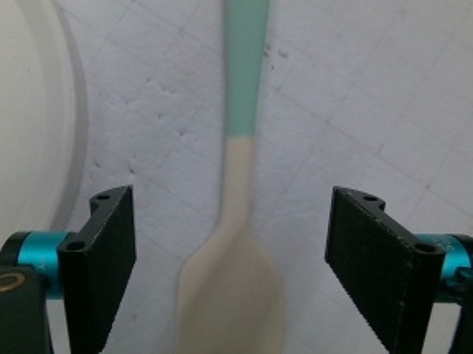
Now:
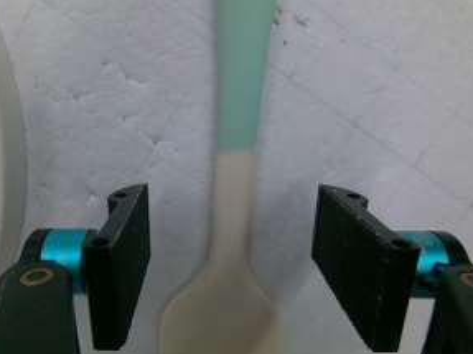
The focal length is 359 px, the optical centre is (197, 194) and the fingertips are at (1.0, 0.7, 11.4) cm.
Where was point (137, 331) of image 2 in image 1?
[158, 292]
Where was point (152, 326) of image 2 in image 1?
[172, 286]
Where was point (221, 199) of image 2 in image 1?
[229, 176]
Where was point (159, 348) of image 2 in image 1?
[177, 307]
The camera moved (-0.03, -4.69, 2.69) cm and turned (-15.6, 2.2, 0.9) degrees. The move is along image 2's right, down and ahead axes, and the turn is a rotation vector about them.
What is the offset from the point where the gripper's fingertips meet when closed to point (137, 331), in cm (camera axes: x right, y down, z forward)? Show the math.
Match in image 1: (158, 292)
Lens distortion: small
Corrected for the turn = (158, 292) rotated by (15.6, -2.2, -0.9) degrees = (146, 193)
Disparity in y = 193 - 331 = -138 px
Pixels from centre = 193 - 194 = -1 px
Depth = (focal length * move down - pixels from centre * move ahead) / disparity = (359 * (-4.69) - (-1) * 2.69) / (-138) = (-1683.71 - (-2.69)) / (-138) = -1681.02 / (-138) = 12.2 cm
Right of the camera = (x - centre x) * depth / focal length = (137 - 197) * 12.2 / 359 = -2.0 cm
Down from the camera = (y - centre y) * depth / focal length = (331 - 194) * 12.2 / 359 = 4.7 cm
Offset = (right, down, depth) - fingertips = (-2.0, 4.7, 12.2) - (1.0, 0.7, 11.4) = (-3.0, 4.0, 0.8) cm
Between the fingers? no
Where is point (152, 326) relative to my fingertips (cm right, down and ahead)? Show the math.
Match in image 1: (172, 286)
Lens distortion: small
Corrected for the turn = (172, 286) rotated by (15.6, -2.2, -0.9) degrees = (160, 187)
Disparity in y = 187 - 326 = -139 px
Pixels from centre = 187 - 194 = -7 px
Depth = (focal length * move down - pixels from centre * move ahead) / disparity = (359 * (-4.69) - (-7) * 2.69) / (-139) = (-1683.71 - (-18.83)) / (-139) = -1664.88 / (-139) = 12.0 cm
Right of the camera = (x - centre x) * depth / focal length = (152 - 197) * 12.0 / 359 = -1.5 cm
Down from the camera = (y - centre y) * depth / focal length = (326 - 194) * 12.0 / 359 = 4.4 cm
Offset = (right, down, depth) - fingertips = (-1.5, 4.4, 12.0) - (1.0, 0.7, 11.4) = (-2.5, 3.7, 0.6) cm
Between the fingers? no
